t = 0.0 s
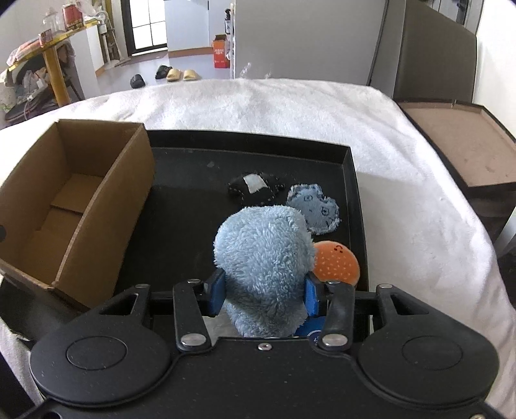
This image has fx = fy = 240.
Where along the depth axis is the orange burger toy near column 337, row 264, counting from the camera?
That's 19.0 centimeters.
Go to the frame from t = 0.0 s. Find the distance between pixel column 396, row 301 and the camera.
Roughly 7.7 centimeters.
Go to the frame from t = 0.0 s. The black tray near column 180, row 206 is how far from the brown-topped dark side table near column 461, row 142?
My estimate is 59.2 centimeters.
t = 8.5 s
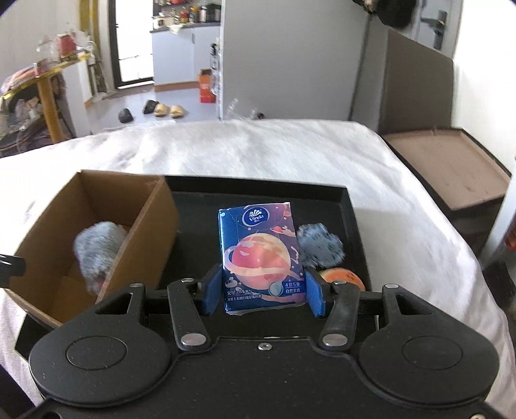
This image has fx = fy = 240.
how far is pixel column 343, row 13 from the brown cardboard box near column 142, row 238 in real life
Close to 153.5 centimeters.
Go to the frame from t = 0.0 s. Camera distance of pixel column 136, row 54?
The camera is 215.7 centimeters from pixel column 136, row 54.
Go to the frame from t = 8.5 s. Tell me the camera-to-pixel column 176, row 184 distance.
About 35.0 centimeters.
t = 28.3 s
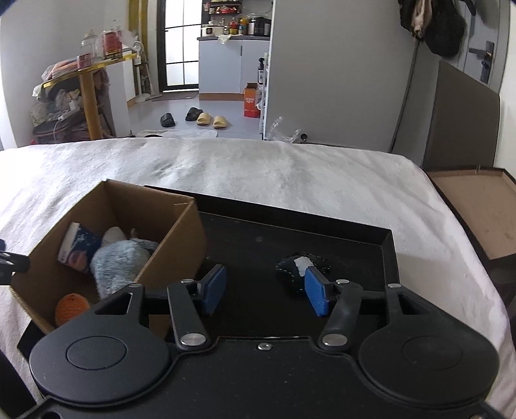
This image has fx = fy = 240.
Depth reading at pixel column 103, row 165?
Its depth is about 47.4 centimeters.
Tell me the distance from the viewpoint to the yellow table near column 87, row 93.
76.9 centimeters.
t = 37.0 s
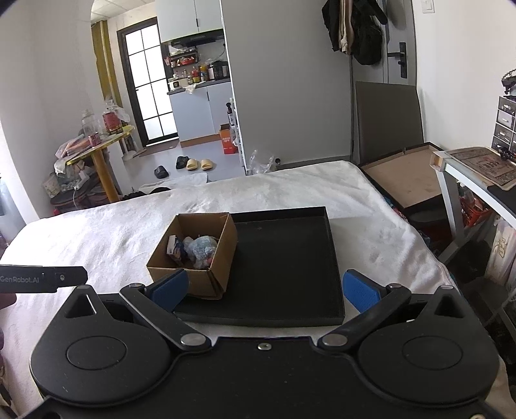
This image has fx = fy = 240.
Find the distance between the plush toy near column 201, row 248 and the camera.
I'd say 48.0 centimeters.
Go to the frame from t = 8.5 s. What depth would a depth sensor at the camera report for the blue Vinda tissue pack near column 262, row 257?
12.1 centimeters from the camera.
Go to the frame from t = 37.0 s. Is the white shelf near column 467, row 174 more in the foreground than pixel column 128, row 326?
no
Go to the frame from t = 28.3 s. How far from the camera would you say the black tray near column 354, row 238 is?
That's 31.7 centimeters.
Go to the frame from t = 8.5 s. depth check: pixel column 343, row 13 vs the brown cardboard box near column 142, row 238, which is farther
Pixel column 343, row 13, it's more distant.
